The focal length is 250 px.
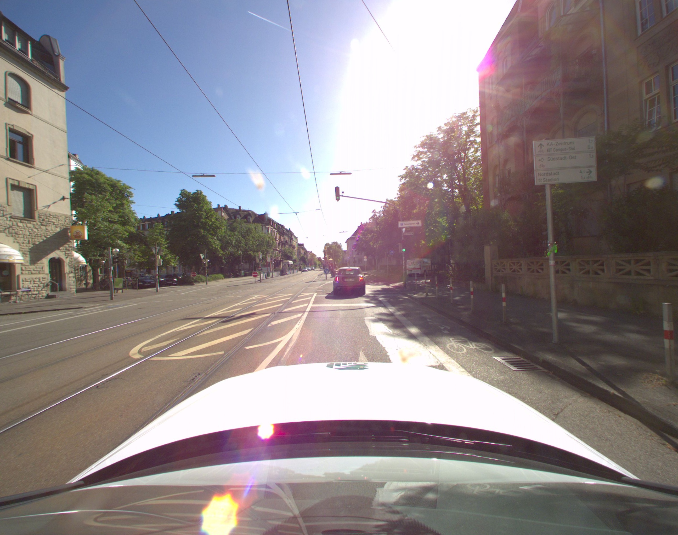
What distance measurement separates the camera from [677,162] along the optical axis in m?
4.43

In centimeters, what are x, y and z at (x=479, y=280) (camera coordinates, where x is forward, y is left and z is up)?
(1226, -656, -70)

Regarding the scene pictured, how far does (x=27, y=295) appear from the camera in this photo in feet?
52.0

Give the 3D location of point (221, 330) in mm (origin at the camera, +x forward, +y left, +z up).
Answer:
(6238, 3009, -1562)

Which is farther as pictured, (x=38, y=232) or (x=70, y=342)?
(x=38, y=232)

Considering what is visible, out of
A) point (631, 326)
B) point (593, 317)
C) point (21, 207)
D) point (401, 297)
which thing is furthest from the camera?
point (21, 207)

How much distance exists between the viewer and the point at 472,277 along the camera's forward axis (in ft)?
42.8

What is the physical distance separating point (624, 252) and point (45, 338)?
14.7m

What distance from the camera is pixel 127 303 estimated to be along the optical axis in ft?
48.2

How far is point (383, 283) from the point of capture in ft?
69.2

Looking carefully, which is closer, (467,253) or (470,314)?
(470,314)

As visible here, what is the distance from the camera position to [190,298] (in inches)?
586

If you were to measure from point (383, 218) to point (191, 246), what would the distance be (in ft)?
92.7

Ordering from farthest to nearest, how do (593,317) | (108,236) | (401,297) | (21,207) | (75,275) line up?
(108,236)
(75,275)
(21,207)
(401,297)
(593,317)

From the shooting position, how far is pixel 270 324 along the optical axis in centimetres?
672

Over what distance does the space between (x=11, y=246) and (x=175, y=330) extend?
18182 millimetres

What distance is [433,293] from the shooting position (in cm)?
1170

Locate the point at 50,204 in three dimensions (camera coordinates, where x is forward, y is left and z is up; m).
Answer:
(17.47, 20.19, 4.18)

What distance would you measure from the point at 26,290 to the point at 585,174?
83.2 ft

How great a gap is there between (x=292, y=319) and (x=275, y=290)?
9.96 meters

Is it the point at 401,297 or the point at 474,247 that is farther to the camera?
the point at 474,247

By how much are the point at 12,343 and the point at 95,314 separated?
4.99 metres

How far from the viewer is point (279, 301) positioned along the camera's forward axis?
36.6 feet
